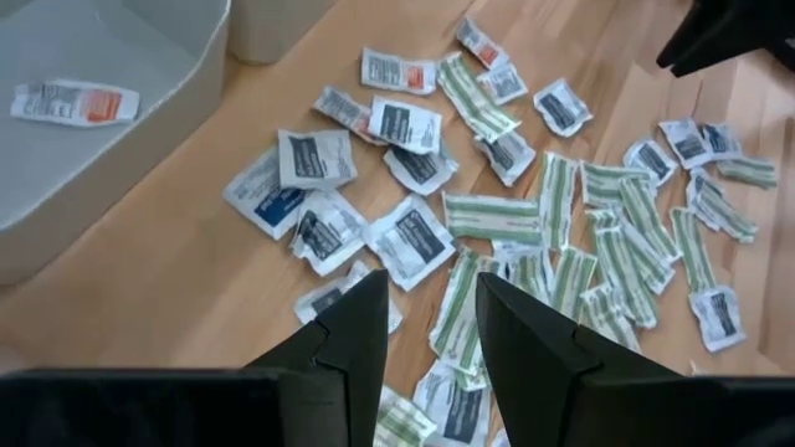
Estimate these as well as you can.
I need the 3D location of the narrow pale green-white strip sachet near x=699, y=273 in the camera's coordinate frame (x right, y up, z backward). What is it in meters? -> [0.278, -0.043, -0.370]
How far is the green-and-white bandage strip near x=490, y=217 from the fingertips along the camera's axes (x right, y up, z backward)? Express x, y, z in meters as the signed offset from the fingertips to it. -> [0.060, 0.026, -0.205]
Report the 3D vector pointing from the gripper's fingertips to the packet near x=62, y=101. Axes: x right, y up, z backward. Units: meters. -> [-0.212, 0.094, -0.128]
